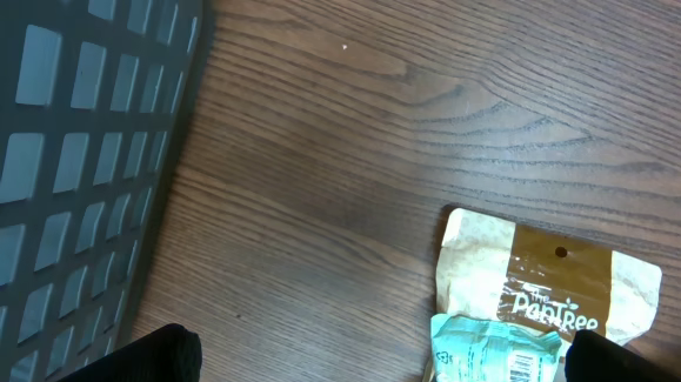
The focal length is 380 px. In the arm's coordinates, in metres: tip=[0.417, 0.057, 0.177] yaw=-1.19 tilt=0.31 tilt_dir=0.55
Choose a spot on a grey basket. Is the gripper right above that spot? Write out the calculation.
Grey basket: pixel (100, 69)
Going straight down, the gripper lands at: (390, 221)
Error right in the image: about -0.115 m
Error up in the image: about 0.081 m
Image right, in the arm's axes = (cos(yaw), sin(yaw)) = (cos(-1.19), sin(-1.19)) = (0.372, -0.928)
Image up, in the arm's axes = (-sin(yaw), cos(yaw)) = (0.928, 0.372)
Move = error right * image right + error up * image up = -0.115 * (0.372, -0.928) + 0.081 * (0.928, 0.372) = (0.032, 0.137) m
Goal = tip + move = (0.417, 0.057) + (0.032, 0.137) = (0.449, 0.194) m
Length of the move = sqrt(0.032^2 + 0.137^2) = 0.141 m
Lined up (within 0.02 m)? 0.141 >= 0.02, so no
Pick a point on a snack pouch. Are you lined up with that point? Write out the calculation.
Snack pouch: pixel (495, 362)
Going straight down, the gripper lands at: (390, 221)
Error right in the image: about 0.067 m
Error up in the image: about -0.080 m
Image right, in the arm's axes = (cos(yaw), sin(yaw)) = (cos(-1.19), sin(-1.19)) = (0.372, -0.928)
Image up, in the arm's axes = (-sin(yaw), cos(yaw)) = (0.928, 0.372)
Move = error right * image right + error up * image up = 0.067 * (0.372, -0.928) + (-0.080) * (0.928, 0.372) = (-0.049, -0.092) m
Goal = tip + move = (0.417, 0.057) + (-0.049, -0.092) = (0.368, -0.035) m
Length of the move = sqrt((-0.049)^2 + (-0.092)^2) = 0.104 m
Lined up (within 0.02 m)? 0.104 >= 0.02, so no
